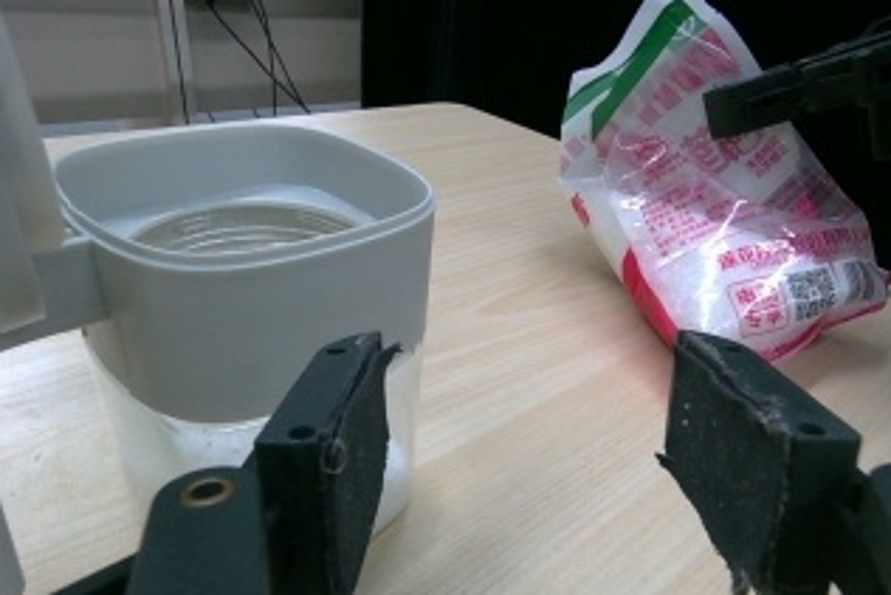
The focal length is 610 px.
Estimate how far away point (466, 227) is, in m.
0.391
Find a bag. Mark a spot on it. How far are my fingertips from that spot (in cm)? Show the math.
Where the fingertips would meet: pixel (534, 373), depth ~ 11.4 cm
Bag: pixel (726, 227), depth ~ 29.4 cm
Forward = object depth - fingertip depth = 29.4 - 11.4 = 18.0 cm
Right of the fingertips ~ 10.8 cm
Down from the fingertips ~ -5.9 cm
Distance = sqrt(forward**2 + right**2 + down**2) = sqrt(18.0**2 + 10.8**2 + (-5.9)**2) = 21.8 cm
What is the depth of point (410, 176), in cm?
14.8
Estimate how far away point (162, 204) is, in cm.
15.3
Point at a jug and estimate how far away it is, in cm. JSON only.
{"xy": [193, 322], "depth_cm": 11.1}
